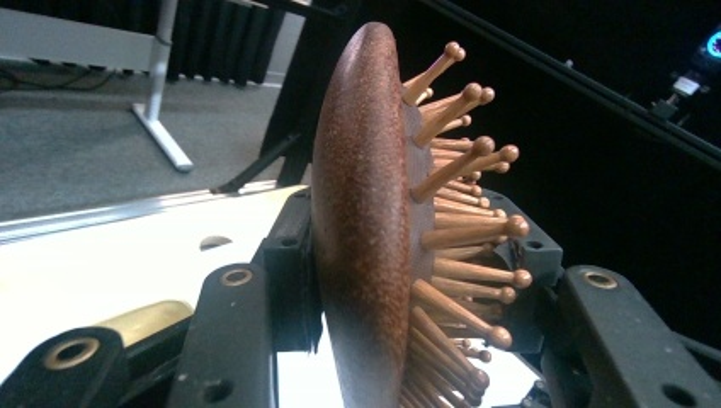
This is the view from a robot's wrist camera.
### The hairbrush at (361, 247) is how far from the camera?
around 2.7 inches

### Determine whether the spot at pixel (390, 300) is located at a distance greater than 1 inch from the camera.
yes

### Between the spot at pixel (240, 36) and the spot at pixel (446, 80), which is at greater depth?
the spot at pixel (240, 36)

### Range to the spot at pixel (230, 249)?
around 18.4 inches

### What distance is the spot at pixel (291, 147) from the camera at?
around 61.5 inches

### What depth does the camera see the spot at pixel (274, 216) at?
around 22.9 inches

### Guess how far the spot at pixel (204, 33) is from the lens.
around 79.2 inches

